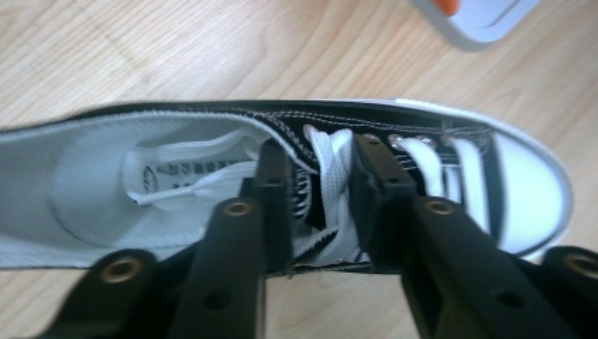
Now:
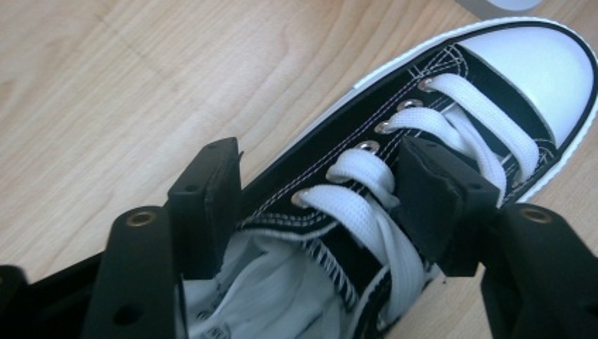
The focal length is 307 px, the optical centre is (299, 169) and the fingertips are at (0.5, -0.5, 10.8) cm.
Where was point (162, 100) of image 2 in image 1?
[133, 91]
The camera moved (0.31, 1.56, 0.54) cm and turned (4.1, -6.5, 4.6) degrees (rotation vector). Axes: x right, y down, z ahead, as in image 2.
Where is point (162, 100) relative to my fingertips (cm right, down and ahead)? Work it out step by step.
Same point in image 1: (133, 91)
Lens distortion: small
Without the rotation = (133, 91) rotated by (-4.1, 6.5, -4.6) degrees = (173, 129)
Disparity in y = 129 - 100 = 29 px
Pixels from centre = 129 - 169 = -40 px
Depth = (focal length × move down - pixels from centre × move ahead) / disparity = (307 × 1.56 - (-40) × 0.54) / 29 = (478.92 - (-21.6)) / 29 = 500.52 / 29 = 17.3 cm
Right of the camera = (x - centre x) × depth / focal length = (162 - 299) × 17.3 / 307 = -7.7 cm
Down from the camera = (y - centre y) × depth / focal length = (100 - 169) × 17.3 / 307 = -3.9 cm
Offset = (right, down, depth) - fingertips = (-7.7, -3.9, 17.3) - (0.5, -0.5, 10.8) = (-8.2, -3.4, 6.5) cm
Would closing now pinch that exact spot? no
